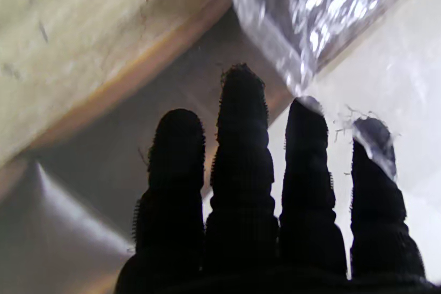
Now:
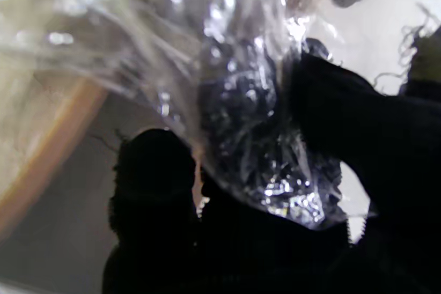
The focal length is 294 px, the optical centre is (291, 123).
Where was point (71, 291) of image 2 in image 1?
[99, 205]
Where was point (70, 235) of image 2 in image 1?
[113, 158]
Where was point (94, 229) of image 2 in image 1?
[134, 160]
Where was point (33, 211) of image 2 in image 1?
[93, 127]
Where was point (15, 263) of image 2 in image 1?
[65, 165]
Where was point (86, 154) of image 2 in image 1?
[148, 95]
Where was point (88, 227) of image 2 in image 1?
[130, 156]
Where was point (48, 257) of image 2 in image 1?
[91, 169]
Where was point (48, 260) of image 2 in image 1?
[90, 172]
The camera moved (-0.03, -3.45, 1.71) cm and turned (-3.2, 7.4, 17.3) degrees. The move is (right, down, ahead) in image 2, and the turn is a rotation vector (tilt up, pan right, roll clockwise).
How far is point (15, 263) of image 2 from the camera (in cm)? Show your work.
Same point in image 1: (65, 165)
Lens distortion: too large to triangulate
Depth by eye ≈ 34.0 cm
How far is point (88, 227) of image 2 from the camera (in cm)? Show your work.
Same point in image 1: (130, 156)
Lens distortion: small
Without the rotation = (130, 156) rotated by (3.2, -7.4, -17.3) degrees = (96, 197)
Disparity in y = 197 - 227 = -30 px
Pixels from centre = 197 - 123 = 74 px
Depth = (focal length × move down - pixels from centre × move ahead) / disparity = (294 × (-3.45) - 74 × 1.71) / (-30) = (-1014.3 - 126.54) / (-30) = -1140.84 / (-30) = 38.0 cm
